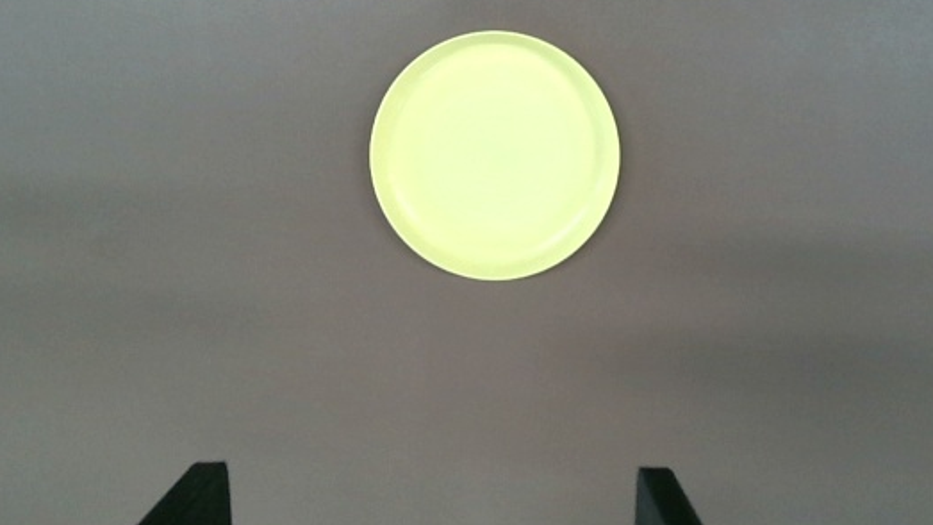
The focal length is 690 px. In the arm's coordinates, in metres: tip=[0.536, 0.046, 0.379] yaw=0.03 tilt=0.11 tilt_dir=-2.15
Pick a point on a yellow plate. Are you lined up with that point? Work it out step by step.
Yellow plate: at (495, 145)
Going straight down, the gripper lands at: (497, 210)
Error right in the image ≈ -0.001 m
Error up in the image ≈ 0.051 m
Image right, in the arm's axes = (cos(yaw), sin(yaw)) = (cos(0.03), sin(0.03)) = (1.000, 0.030)
Image up, in the arm's axes = (-sin(yaw), cos(yaw)) = (-0.030, 1.000)
Move = error right · image right + error up · image up = -0.001 · (1.000, 0.030) + 0.051 · (-0.030, 1.000) = (-0.003, 0.051) m
Goal = tip + move = (0.536, 0.046) + (-0.003, 0.051) = (0.533, 0.097) m
Distance to move = √((-0.003)² + 0.051²) = 0.051 m
Lined up (within 0.02 m)? 0.051 ≥ 0.02, so no
